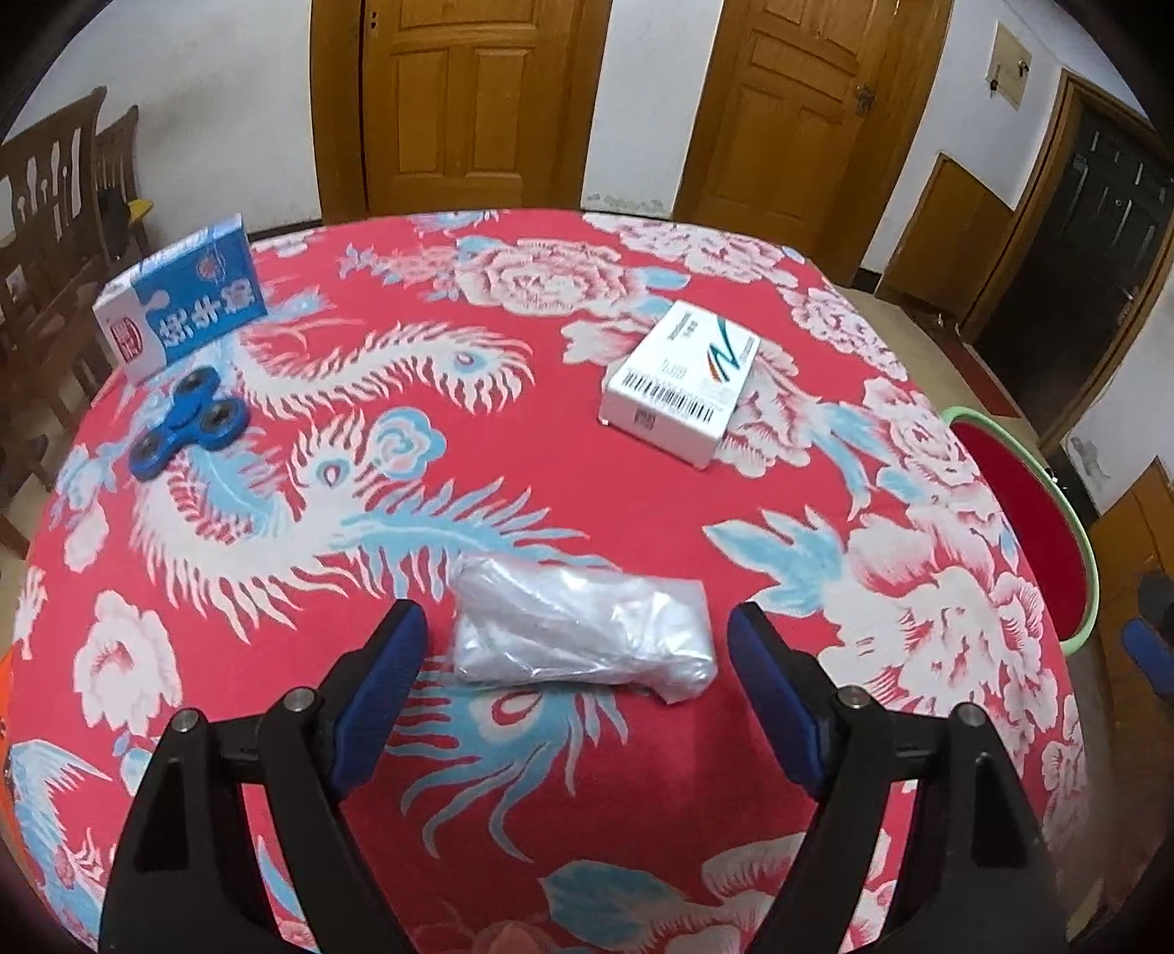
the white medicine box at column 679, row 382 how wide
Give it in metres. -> 0.049 metres
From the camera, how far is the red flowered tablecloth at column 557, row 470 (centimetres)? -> 16.8 centimetres
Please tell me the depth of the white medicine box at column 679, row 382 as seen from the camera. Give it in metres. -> 0.178 metres
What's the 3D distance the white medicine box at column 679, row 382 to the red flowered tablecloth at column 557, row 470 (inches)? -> 2.4 inches
